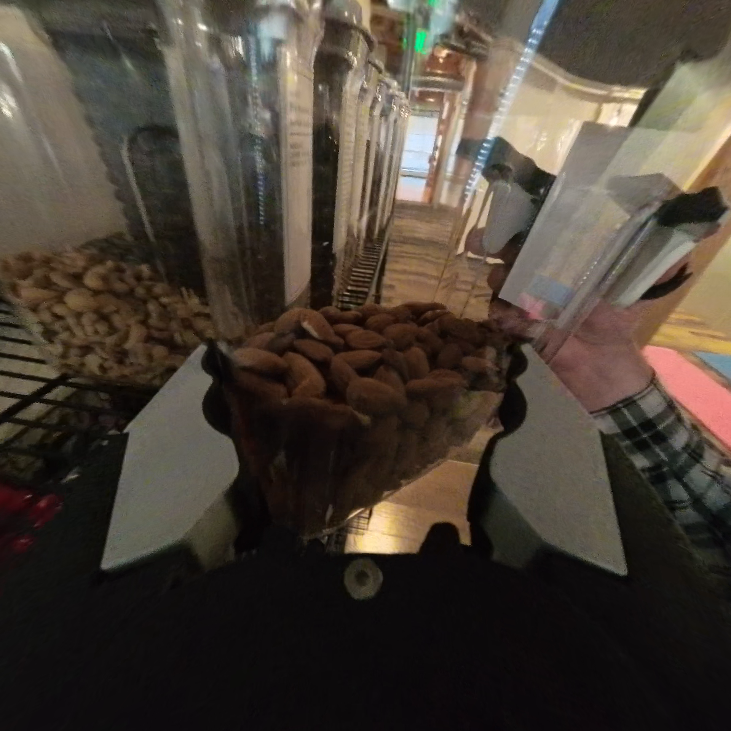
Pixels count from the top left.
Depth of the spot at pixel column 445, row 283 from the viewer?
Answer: It's 176 mm away.
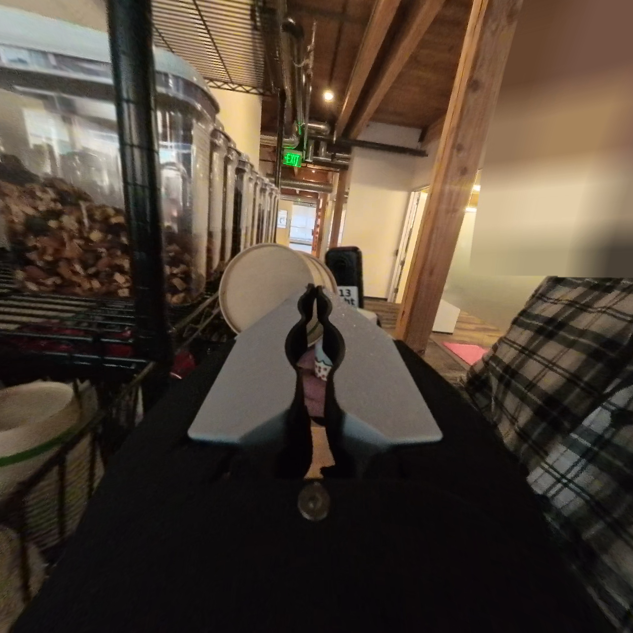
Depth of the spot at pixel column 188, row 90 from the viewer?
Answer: It's 252 mm away.
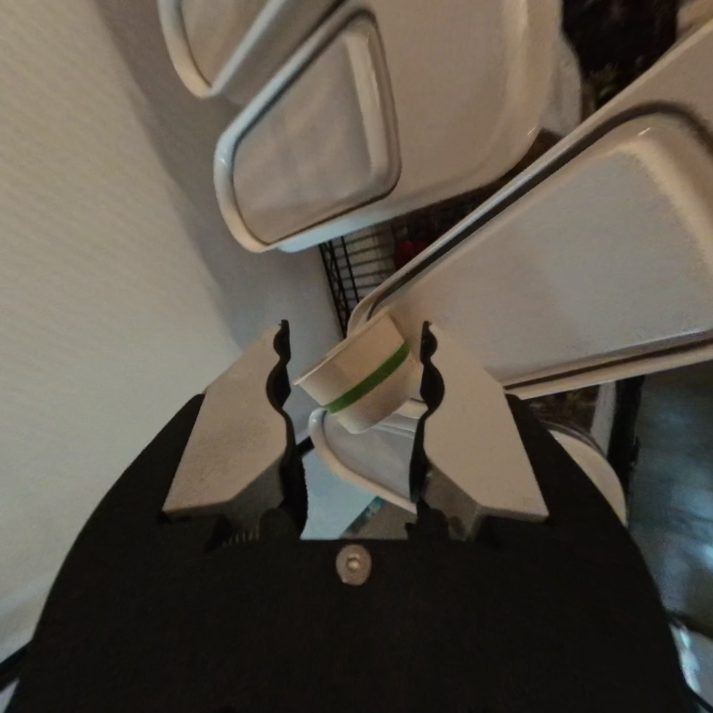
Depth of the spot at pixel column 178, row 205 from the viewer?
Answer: It's 413 mm away.
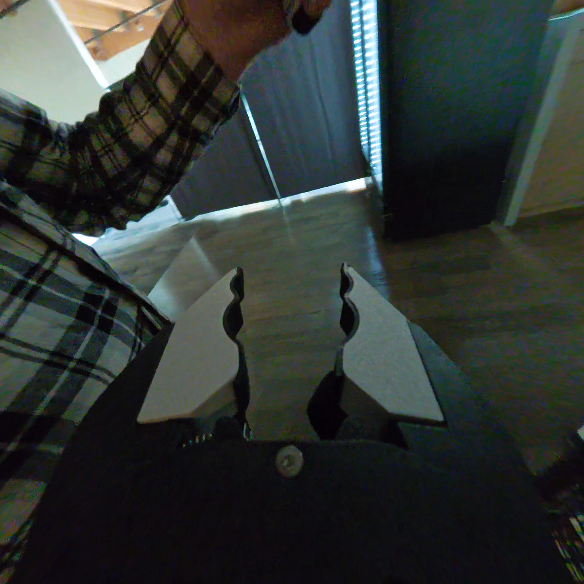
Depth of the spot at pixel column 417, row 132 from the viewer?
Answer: It's 1437 mm away.
